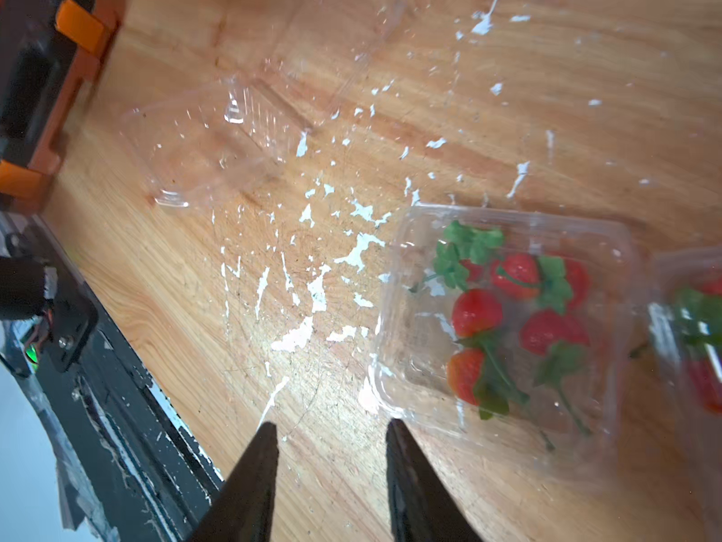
How far away from the viewer does pixel (x=444, y=376) sit? 0.183 metres
How far away from the viewer does pixel (x=481, y=342) sit? 0.176 metres
How far away from the viewer does pixel (x=510, y=436) sit? 0.169 metres
How far away from the viewer does pixel (x=498, y=44) sit? 0.199 metres
How far away from the viewer does pixel (x=408, y=224) sit? 0.202 metres
